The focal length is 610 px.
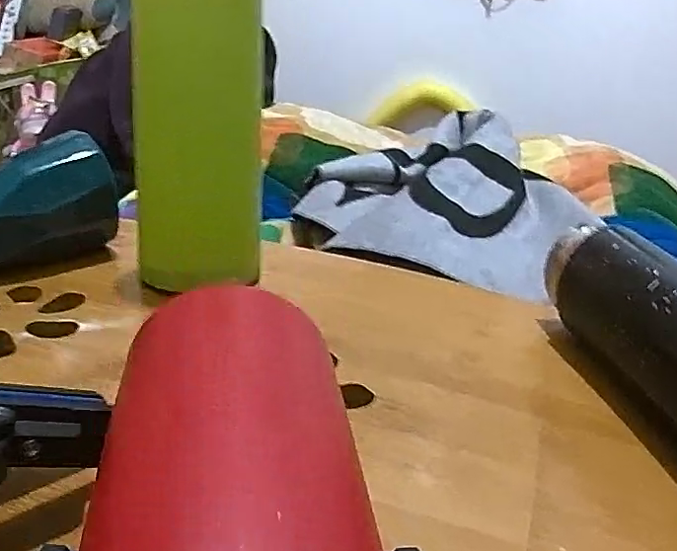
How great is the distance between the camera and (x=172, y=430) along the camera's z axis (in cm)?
10.9

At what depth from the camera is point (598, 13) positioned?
1.494m

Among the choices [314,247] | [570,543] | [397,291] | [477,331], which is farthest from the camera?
[314,247]

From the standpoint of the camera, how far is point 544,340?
301 millimetres

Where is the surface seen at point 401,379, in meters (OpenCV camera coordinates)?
(0.026, 0.042, 0.248)

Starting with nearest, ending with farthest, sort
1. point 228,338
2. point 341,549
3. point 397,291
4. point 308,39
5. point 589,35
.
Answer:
point 341,549 < point 228,338 < point 397,291 < point 589,35 < point 308,39

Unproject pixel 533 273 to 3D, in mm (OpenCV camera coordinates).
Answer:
(161, -7, 489)

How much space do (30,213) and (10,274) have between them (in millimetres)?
41

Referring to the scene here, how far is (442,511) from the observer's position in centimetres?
17.8

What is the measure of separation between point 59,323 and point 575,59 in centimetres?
167.0

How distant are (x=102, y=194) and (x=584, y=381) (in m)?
0.269

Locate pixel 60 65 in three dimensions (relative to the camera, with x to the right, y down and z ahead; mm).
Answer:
(-758, -645, 1572)

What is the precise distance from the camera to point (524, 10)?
1562 mm

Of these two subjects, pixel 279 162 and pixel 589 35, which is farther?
pixel 589 35

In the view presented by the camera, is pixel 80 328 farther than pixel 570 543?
Yes

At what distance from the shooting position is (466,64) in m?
1.678

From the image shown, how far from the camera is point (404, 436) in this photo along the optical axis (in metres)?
0.212

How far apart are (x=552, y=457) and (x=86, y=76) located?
1.038m

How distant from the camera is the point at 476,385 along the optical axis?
25.1 cm

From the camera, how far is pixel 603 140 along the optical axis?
64.38 inches

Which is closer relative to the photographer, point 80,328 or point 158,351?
point 158,351

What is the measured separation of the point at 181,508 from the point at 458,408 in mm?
161

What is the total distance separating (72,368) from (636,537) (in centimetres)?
22.4
